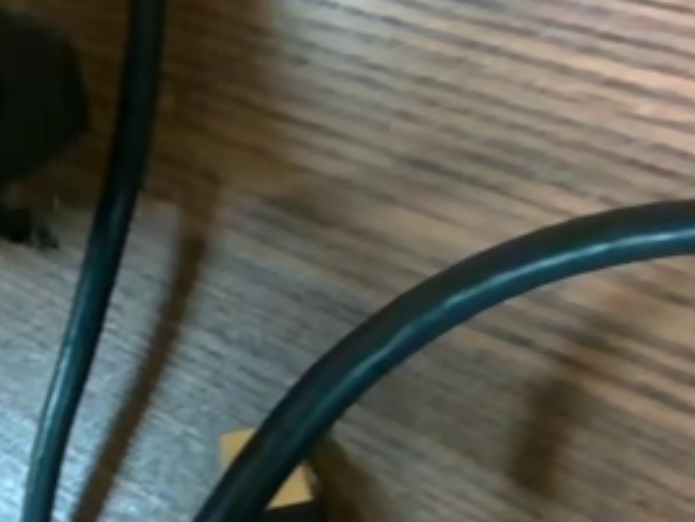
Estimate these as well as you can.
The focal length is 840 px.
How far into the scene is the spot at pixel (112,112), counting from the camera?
approx. 5.4 inches

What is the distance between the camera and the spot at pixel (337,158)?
approx. 4.9 inches

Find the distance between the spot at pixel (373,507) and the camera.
approx. 4.8 inches

